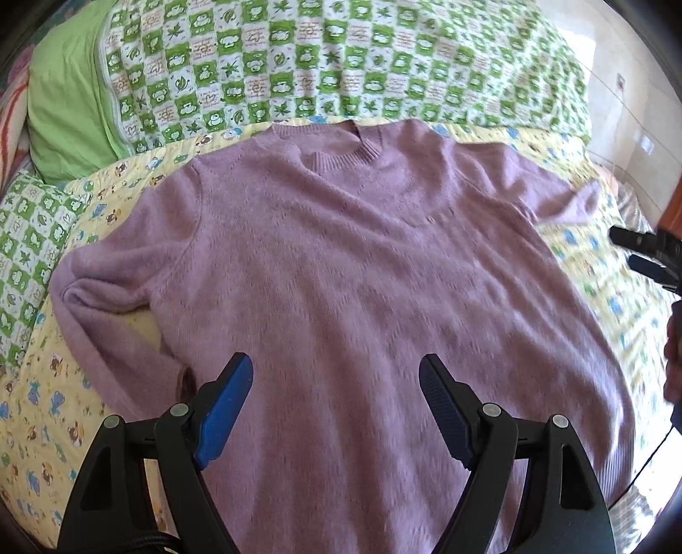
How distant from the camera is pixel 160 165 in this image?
1.101 ft

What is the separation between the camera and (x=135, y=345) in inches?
7.35

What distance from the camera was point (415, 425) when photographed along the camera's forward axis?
0.168m

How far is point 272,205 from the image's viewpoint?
0.279 m

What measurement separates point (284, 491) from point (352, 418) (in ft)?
0.243

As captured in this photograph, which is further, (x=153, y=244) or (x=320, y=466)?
(x=153, y=244)

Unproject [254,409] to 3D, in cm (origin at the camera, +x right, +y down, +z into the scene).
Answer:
(-6.1, 9.2, 17.1)

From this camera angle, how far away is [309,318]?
212mm

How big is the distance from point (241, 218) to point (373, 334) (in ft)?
0.606

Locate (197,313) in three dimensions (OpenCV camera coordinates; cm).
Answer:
(-12.5, 2.5, 21.1)

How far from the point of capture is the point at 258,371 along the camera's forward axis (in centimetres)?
18.7

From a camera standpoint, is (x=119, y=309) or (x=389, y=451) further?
(x=119, y=309)

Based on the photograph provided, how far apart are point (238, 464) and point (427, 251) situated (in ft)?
0.830

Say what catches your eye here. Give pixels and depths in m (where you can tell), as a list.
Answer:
- yellow cartoon-print bedsheet (56, 417)
- green-and-white checked quilt (324, 63): 0.324 m
- tiled floor (631, 106)
- mauve knitted sweater (341, 273): 0.236 m
- plain green pillow (68, 114)

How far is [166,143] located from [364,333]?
0.494 m

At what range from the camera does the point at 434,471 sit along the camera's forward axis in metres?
0.150

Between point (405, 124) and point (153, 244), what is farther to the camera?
point (405, 124)

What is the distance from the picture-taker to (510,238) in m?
0.263
